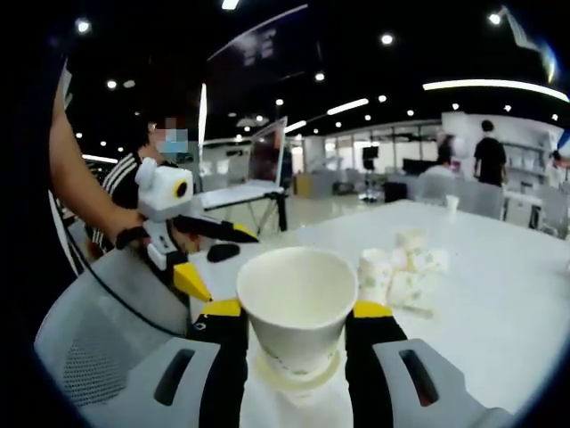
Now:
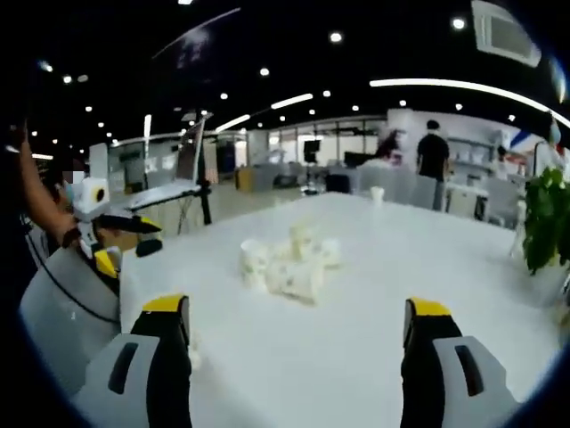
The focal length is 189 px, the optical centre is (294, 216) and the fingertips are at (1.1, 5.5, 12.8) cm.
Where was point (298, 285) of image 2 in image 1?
[424, 299]
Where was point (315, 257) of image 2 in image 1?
[429, 268]
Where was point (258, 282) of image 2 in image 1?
[378, 294]
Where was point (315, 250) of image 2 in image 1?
[427, 260]
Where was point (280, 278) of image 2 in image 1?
[406, 291]
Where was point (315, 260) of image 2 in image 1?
[430, 272]
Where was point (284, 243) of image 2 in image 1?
[397, 253]
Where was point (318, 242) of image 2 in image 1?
[429, 253]
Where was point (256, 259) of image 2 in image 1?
[380, 270]
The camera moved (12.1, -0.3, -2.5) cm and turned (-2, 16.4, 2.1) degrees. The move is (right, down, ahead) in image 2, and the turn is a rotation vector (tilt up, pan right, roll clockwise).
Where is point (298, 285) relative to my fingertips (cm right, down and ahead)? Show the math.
Same point in image 1: (424, 299)
Lens distortion: too large to triangulate
Depth by eye: about 28.6 cm
Right of the camera: about 0.6 cm
Down from the camera: about 11.1 cm
Offset = (right, down, depth) - fingertips = (0.6, 11.1, 28.6) - (1.1, 5.5, 12.8) = (-0.5, 5.6, 15.8) cm
Between the fingers? no
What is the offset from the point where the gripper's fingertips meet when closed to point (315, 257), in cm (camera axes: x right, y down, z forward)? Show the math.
Same point in image 1: (429, 268)
Lens distortion: too large to triangulate
Depth by eye: about 36.5 cm
Right of the camera: about 4.1 cm
Down from the camera: about 8.1 cm
Offset = (right, down, depth) - fingertips = (4.1, 8.1, 36.5) - (1.1, 5.5, 12.8) = (3.0, 2.6, 23.7) cm
Between the fingers? no
